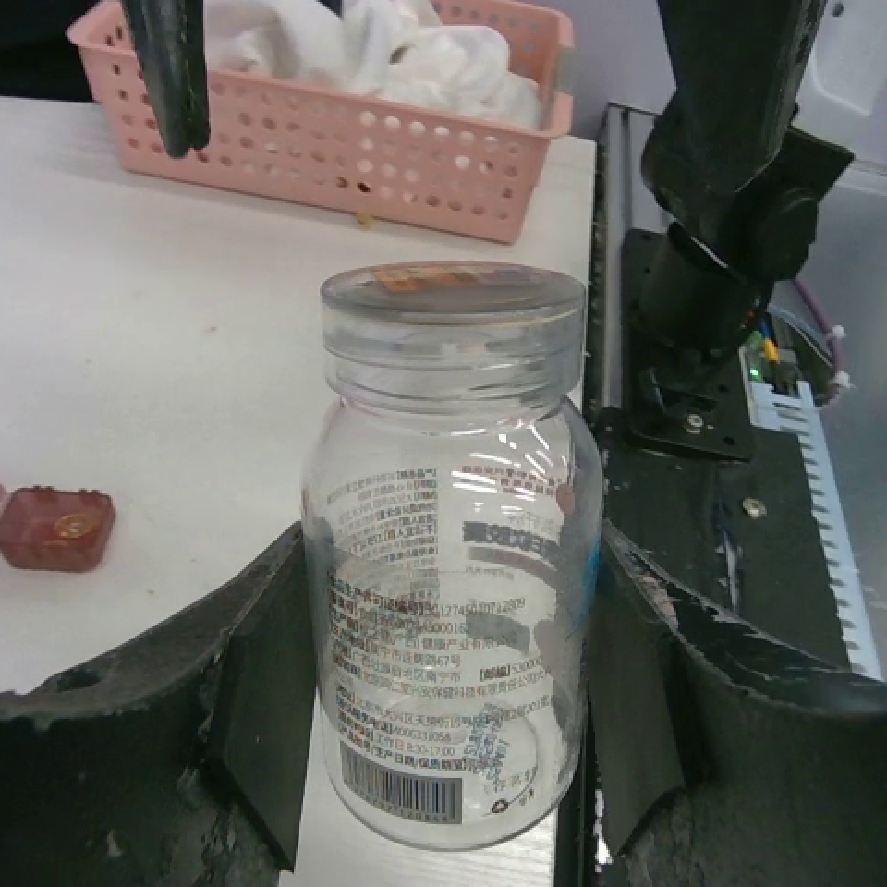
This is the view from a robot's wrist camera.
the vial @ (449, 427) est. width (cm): 5
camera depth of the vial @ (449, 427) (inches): 4
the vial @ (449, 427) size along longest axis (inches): 4
